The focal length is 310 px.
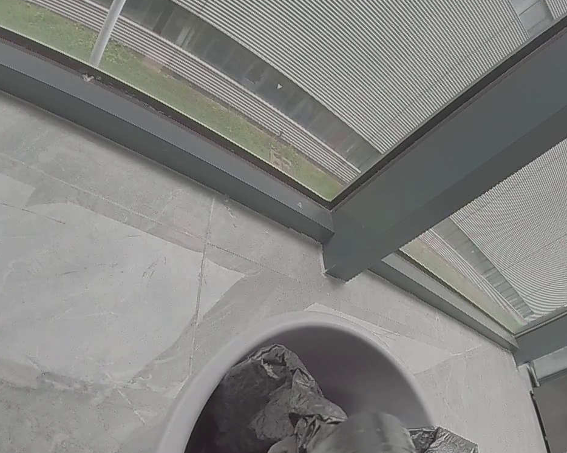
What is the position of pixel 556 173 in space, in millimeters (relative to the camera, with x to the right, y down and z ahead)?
(729, -173, 680)

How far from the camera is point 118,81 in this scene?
0.496 metres

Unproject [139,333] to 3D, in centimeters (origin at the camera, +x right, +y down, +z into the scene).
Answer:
(-17.1, 12.2, 33.9)

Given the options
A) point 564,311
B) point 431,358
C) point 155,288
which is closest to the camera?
point 155,288

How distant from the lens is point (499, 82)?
482 mm

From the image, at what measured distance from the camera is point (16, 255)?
0.293 m

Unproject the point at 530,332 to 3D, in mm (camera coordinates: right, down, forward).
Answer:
(1320, 522, 1329)

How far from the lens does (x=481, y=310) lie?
44.63 inches

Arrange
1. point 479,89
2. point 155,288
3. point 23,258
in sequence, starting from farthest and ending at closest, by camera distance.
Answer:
point 479,89
point 155,288
point 23,258

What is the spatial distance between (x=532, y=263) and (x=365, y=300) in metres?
0.771

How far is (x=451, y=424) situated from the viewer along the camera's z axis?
635 mm

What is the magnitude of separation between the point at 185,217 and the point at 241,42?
29.6 cm

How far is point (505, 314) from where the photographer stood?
121.5 cm

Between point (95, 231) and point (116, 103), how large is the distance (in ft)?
0.754

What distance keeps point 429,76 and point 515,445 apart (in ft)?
4.284

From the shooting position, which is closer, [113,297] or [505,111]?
[113,297]

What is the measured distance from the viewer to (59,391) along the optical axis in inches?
9.66

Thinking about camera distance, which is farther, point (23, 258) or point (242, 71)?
point (242, 71)

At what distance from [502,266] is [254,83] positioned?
3.269ft

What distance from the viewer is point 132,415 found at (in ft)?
0.905

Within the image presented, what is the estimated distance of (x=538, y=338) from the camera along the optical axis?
4.234 ft

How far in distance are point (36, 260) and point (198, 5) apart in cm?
42.2

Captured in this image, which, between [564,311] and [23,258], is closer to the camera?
[23,258]
